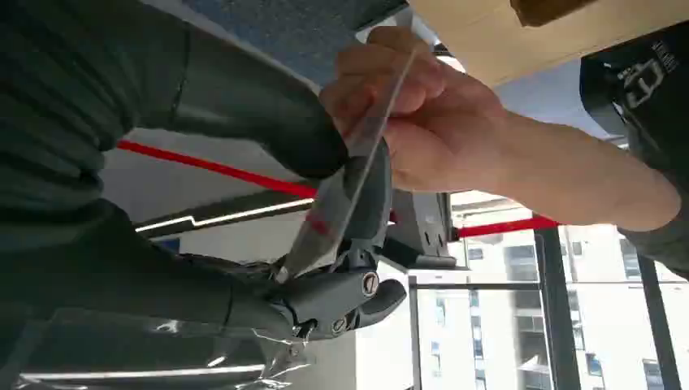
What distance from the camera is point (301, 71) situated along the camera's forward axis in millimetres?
1835
